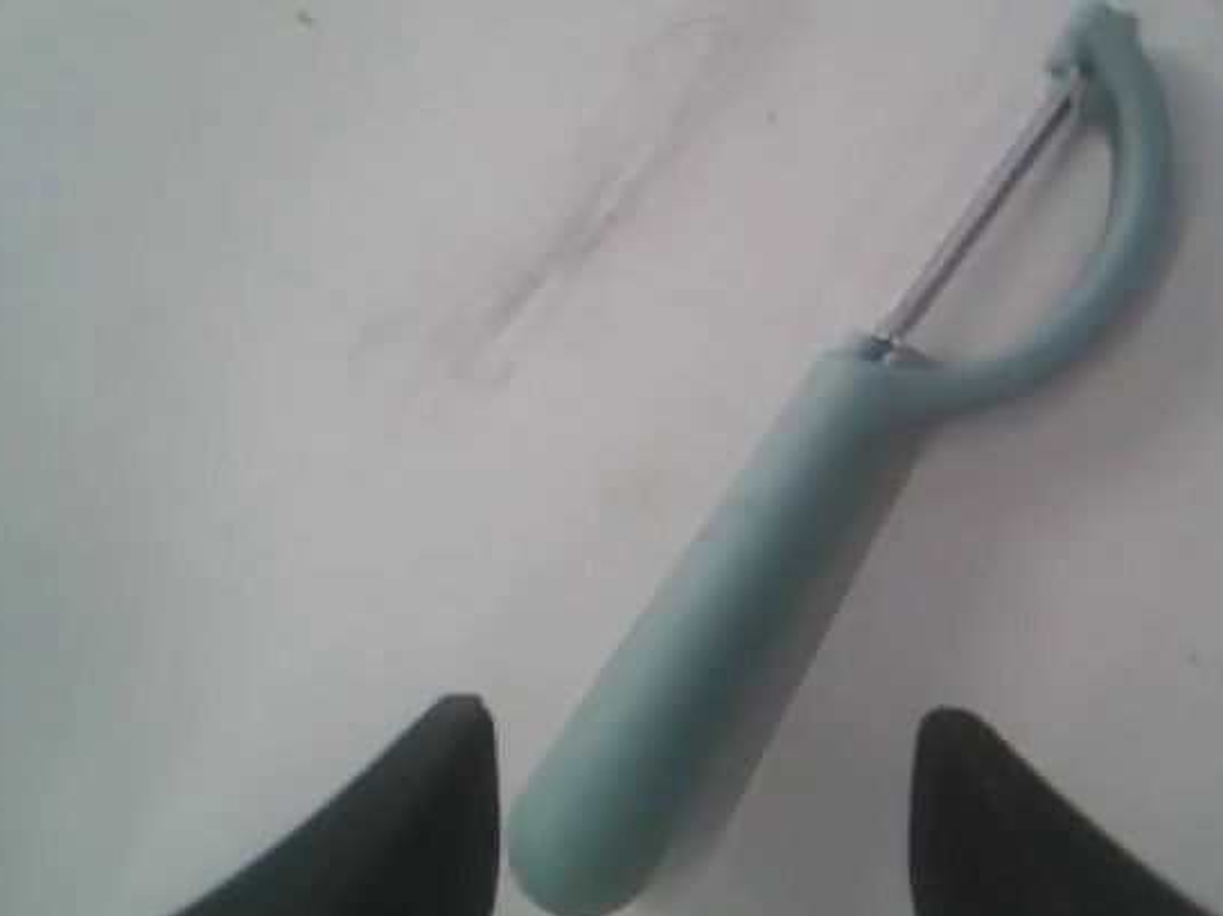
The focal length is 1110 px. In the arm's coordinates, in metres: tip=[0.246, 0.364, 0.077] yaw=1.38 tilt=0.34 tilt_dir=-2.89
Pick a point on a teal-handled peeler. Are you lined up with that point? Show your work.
Teal-handled peeler: pixel (752, 610)
Going straight down, the gripper lands at: (759, 697)
Gap right in the image ~ -0.001 m
Gap up in the image ~ 0.015 m
Image right, in the arm's axes = (cos(yaw), sin(yaw)) = (cos(1.38), sin(1.38)) = (0.190, 0.982)
Image up, in the arm's axes = (-sin(yaw), cos(yaw)) = (-0.982, 0.190)
Move = gap right * image right + gap up * image up = -0.001 * (0.190, 0.982) + 0.015 * (-0.982, 0.190) = (-0.015, 0.002) m
Goal = tip + move = (0.246, 0.364) + (-0.015, 0.002) = (0.231, 0.366) m
Distance to move = sqrt((-0.015)**2 + 0.002**2) = 0.015 m
Lined up (within 0.02 m)? 0.015 < 0.02, so yes
